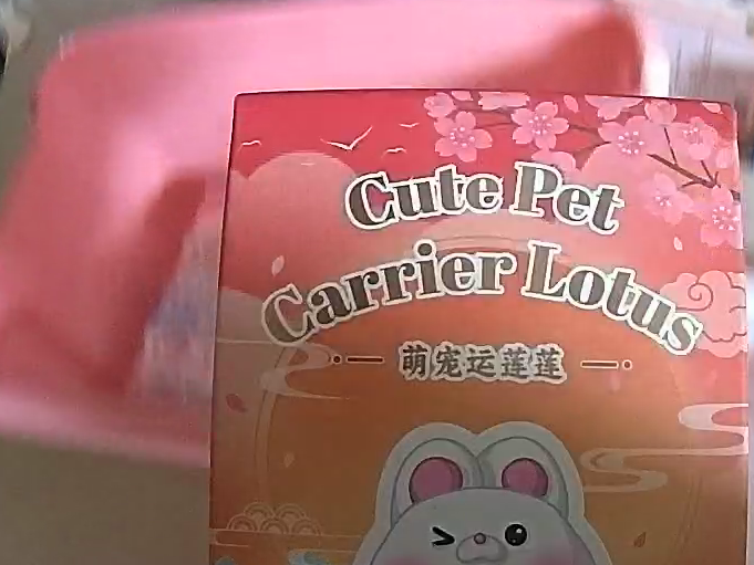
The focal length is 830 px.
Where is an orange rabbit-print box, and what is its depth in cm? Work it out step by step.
Position in the image: (477, 443)
Endpoints: (214, 443), (745, 443)
Size in the image = 745 - 214 = 531 px
Real size ≈ 6.3 cm
Distance from the camera = focal length * real size / size in the image = 830 * 6.3 / 531 = 9.8 cm
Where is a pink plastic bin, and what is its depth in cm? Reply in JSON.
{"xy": [127, 144], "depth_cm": 38.2}
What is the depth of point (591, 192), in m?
0.100
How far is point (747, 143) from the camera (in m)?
0.444
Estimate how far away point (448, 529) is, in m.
0.093
